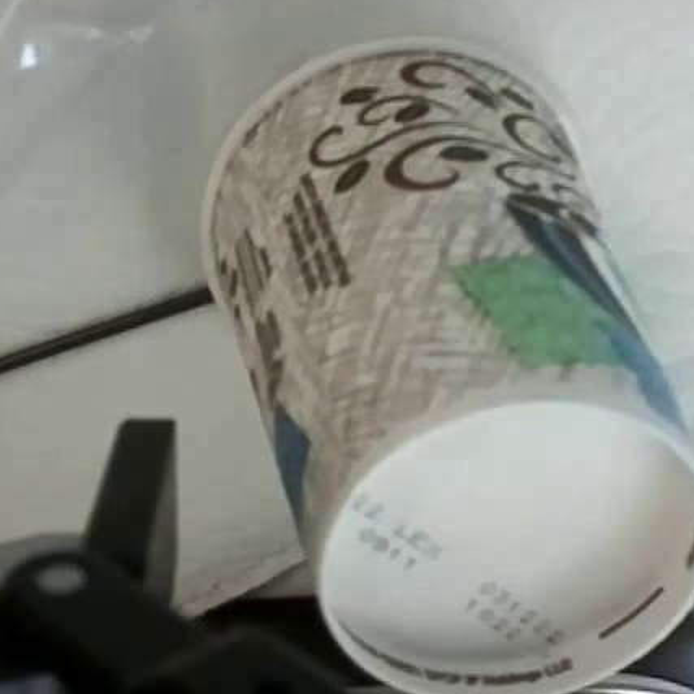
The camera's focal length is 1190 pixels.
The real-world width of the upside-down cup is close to 6 cm.
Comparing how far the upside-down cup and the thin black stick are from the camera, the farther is the thin black stick.
